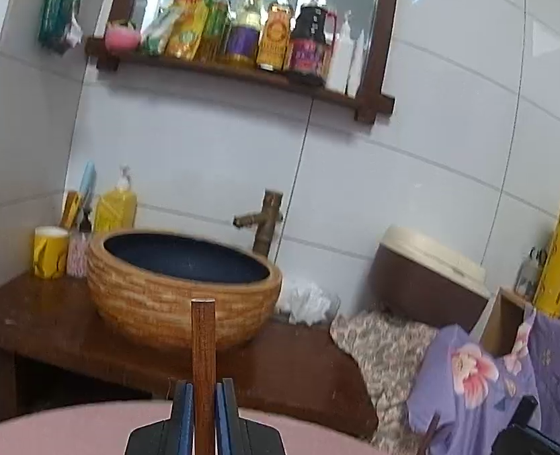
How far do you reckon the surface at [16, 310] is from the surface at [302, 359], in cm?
57
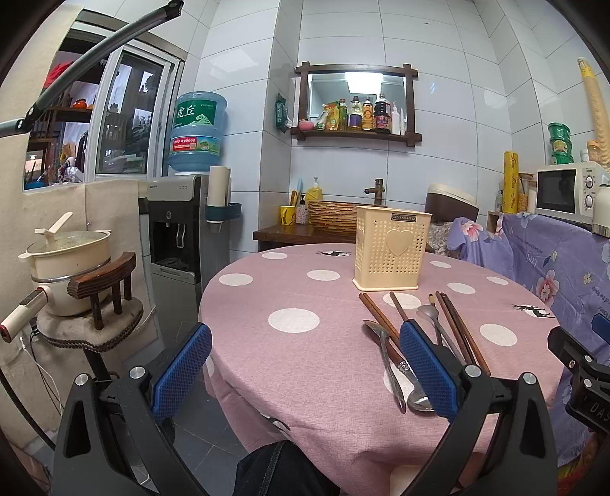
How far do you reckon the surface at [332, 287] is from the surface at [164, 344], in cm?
117
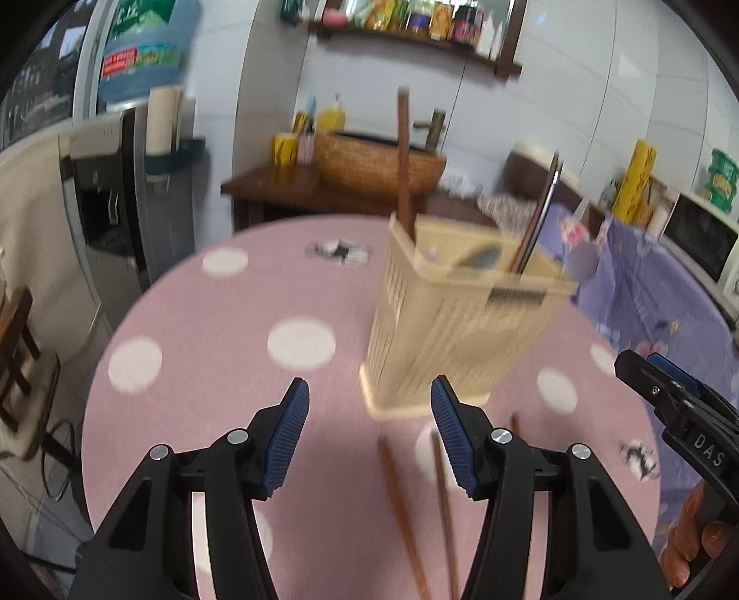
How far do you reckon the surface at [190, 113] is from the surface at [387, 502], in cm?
95
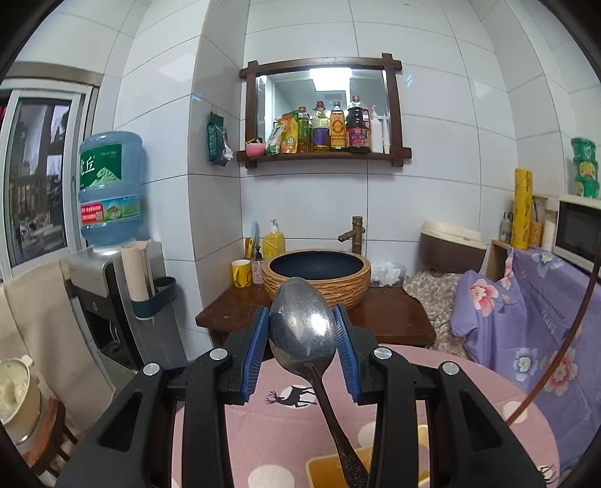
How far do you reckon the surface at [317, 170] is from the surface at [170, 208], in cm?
63
